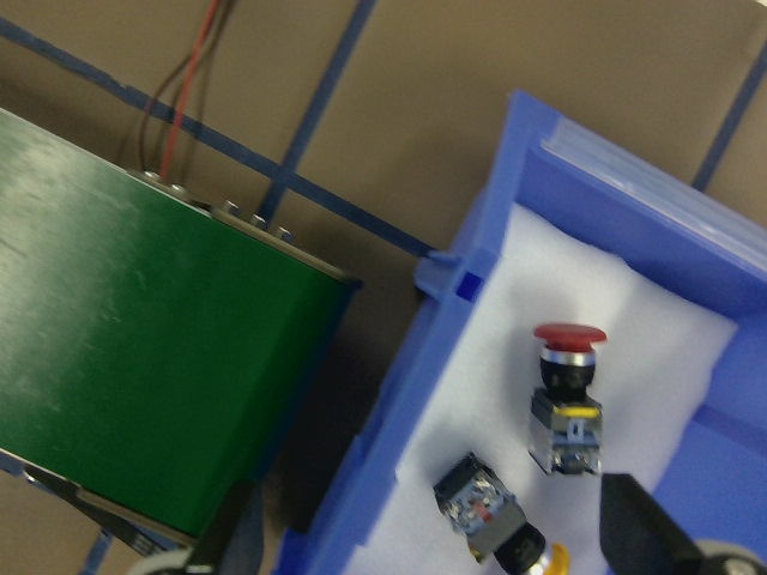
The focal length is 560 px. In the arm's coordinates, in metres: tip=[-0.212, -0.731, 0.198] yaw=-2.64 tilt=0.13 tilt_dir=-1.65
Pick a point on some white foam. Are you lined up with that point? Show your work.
White foam: pixel (666, 342)
Spot straight below the gripper: (406, 433)
Gap right in the picture ≈ 0.169 m
Gap up in the picture ≈ 0.021 m
Picture right, in the arm's axes = (cos(yaw), sin(yaw)) = (cos(-2.64), sin(-2.64)) = (-0.877, -0.481)
Picture up, in the arm's axes = (-sin(yaw), cos(yaw)) = (0.481, -0.877)
Move = gap right · picture right + gap up · picture up = 0.169 · (-0.877, -0.481) + 0.021 · (0.481, -0.877) = (-0.138, -0.100) m
Goal = tip + move = (-0.212, -0.731) + (-0.138, -0.100) = (-0.350, -0.831) m
Length of the move = √((-0.138)² + (-0.100)²) = 0.170 m
Lined up (within 0.02 m)? 0.170 ≥ 0.02, so no
